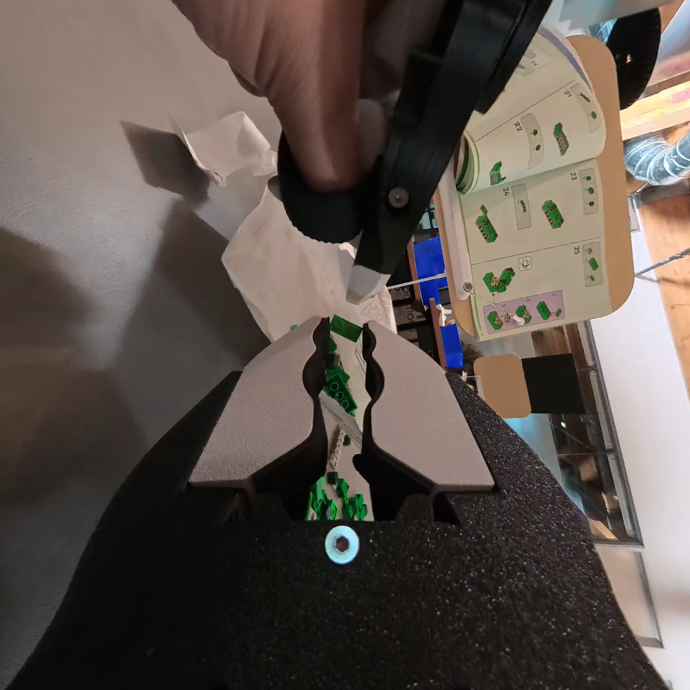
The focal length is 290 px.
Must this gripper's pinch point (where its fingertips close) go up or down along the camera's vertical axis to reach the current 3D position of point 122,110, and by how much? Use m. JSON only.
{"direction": "up", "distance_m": 0.103}

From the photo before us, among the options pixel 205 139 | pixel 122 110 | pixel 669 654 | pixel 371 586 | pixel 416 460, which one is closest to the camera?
pixel 371 586

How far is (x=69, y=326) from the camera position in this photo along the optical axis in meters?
0.10

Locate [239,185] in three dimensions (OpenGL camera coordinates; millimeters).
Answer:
(-80, 122, -221)

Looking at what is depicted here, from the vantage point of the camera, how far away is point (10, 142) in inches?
3.85

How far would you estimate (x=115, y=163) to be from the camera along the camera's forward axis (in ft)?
0.43

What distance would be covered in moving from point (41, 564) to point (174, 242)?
13.9 cm

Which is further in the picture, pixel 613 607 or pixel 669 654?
pixel 669 654

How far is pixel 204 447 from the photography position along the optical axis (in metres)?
0.07

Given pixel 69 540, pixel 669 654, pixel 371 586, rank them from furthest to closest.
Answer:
pixel 669 654, pixel 69 540, pixel 371 586

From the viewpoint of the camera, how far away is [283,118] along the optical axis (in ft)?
0.25

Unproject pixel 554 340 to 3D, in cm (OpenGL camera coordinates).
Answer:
(268.5, 5.8, -371.4)

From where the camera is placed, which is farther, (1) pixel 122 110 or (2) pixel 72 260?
(1) pixel 122 110

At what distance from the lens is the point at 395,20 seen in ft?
0.22

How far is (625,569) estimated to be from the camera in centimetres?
305.7

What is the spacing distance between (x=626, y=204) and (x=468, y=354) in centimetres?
192.7

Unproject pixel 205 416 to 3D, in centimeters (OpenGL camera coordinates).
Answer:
(-3.8, -1.9, -7.8)

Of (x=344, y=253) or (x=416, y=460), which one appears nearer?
(x=416, y=460)

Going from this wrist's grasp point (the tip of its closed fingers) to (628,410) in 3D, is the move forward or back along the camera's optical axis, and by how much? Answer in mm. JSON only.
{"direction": "forward", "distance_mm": 2950}

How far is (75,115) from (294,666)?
0.19 metres

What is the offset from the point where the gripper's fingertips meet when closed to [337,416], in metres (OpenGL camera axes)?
(-0.005, -0.050, -0.018)

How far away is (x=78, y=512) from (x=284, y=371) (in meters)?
0.09

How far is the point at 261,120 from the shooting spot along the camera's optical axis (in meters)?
0.27

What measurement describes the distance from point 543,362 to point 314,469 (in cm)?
169.8

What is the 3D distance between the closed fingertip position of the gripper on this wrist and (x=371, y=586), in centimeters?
10.9

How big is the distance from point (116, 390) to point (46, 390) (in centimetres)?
2.2

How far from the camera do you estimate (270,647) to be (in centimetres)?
3.9
